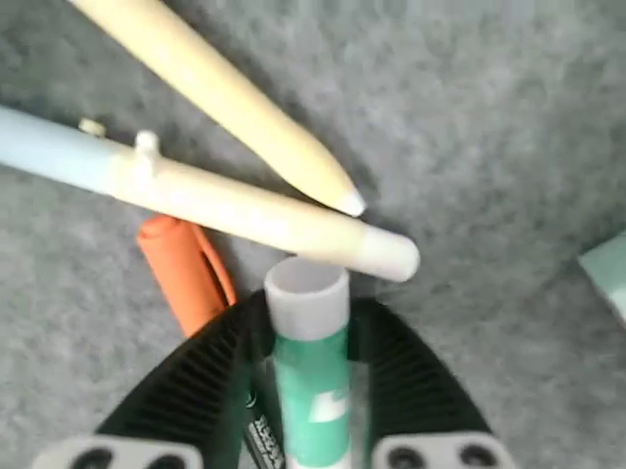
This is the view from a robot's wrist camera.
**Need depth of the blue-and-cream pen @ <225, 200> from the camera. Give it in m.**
I'd estimate 0.104 m.

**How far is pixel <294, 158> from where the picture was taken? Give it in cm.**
Looks like 9.8 cm.

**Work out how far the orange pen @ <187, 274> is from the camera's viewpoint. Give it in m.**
Approximately 0.114 m.

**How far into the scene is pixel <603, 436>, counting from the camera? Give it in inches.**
5.5 in, roughly.

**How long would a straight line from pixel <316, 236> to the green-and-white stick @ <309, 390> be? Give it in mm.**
My estimate is 42 mm.

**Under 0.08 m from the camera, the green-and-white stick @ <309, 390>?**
no

